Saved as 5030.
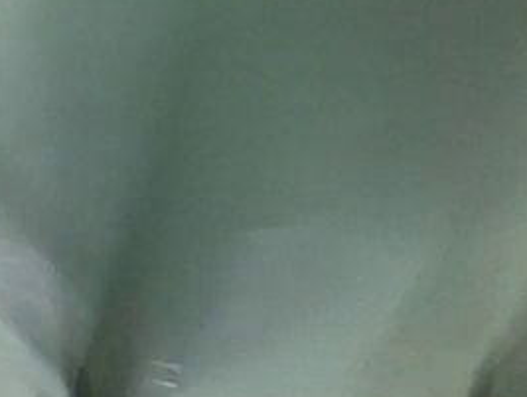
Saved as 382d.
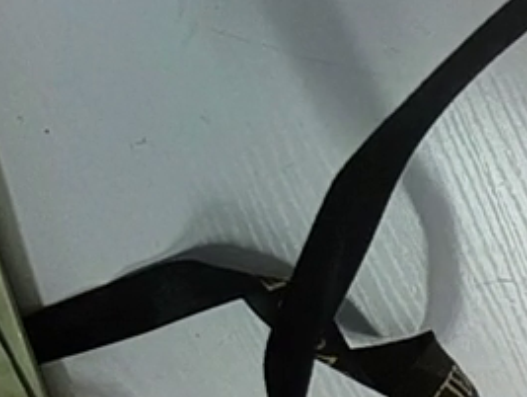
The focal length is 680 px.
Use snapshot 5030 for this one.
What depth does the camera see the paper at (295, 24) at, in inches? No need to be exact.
3 inches.
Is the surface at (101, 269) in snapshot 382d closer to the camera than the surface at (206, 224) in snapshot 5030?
No.
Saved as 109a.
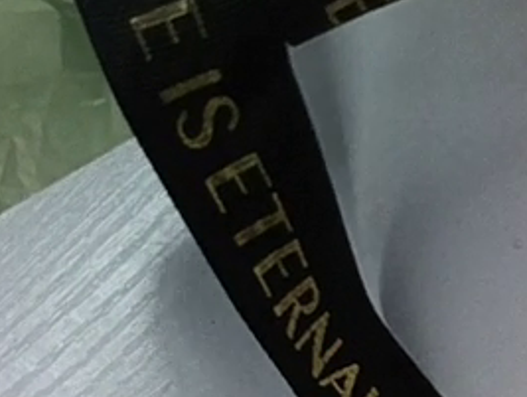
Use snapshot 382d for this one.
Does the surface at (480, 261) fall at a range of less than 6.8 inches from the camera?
No.
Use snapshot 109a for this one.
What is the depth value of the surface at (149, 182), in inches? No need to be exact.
5 inches.
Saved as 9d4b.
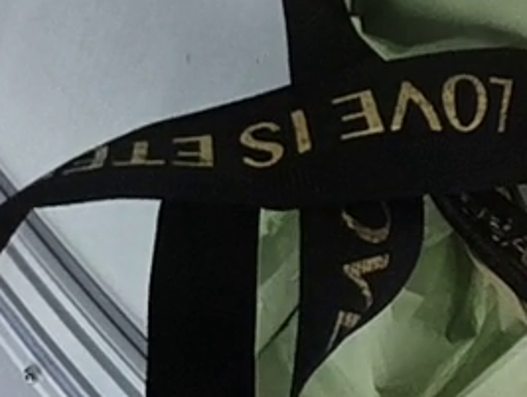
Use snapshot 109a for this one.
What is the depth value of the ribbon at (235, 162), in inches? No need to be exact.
4 inches.
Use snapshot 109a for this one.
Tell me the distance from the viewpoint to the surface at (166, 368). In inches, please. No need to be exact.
5 inches.
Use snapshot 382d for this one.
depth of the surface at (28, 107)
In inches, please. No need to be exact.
10 inches.
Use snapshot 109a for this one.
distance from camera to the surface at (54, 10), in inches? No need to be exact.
4 inches.
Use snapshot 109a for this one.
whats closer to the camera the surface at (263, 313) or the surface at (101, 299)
The surface at (263, 313).
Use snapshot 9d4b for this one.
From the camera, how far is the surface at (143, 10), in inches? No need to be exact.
11 inches.
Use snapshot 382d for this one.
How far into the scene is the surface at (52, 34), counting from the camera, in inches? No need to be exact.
10 inches.
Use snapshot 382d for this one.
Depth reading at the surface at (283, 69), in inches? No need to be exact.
9 inches.
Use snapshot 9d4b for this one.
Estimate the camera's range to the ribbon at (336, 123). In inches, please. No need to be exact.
4 inches.
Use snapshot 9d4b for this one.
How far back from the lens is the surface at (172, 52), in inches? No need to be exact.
10 inches.
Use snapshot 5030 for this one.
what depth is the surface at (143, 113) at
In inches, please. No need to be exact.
4 inches.
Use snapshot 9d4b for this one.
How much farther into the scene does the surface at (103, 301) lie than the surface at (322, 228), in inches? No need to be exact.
9 inches.
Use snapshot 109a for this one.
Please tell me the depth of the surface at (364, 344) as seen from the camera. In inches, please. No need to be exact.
5 inches.
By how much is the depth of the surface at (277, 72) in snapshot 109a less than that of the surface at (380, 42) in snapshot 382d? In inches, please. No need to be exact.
5 inches.
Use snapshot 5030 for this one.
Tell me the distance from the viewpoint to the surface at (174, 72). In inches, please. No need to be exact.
4 inches.
